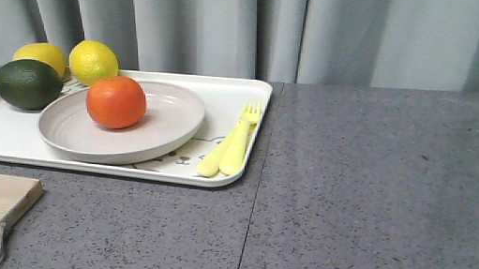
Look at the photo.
For my lab report, what is the width of the orange seen at (115, 99)?
Roughly 6.9 cm.

Quick one: depth of the orange seen at (115, 99)?
Roughly 53.2 cm.

i need the depth for the plate seen at (173, 116)
Roughly 58.6 cm.

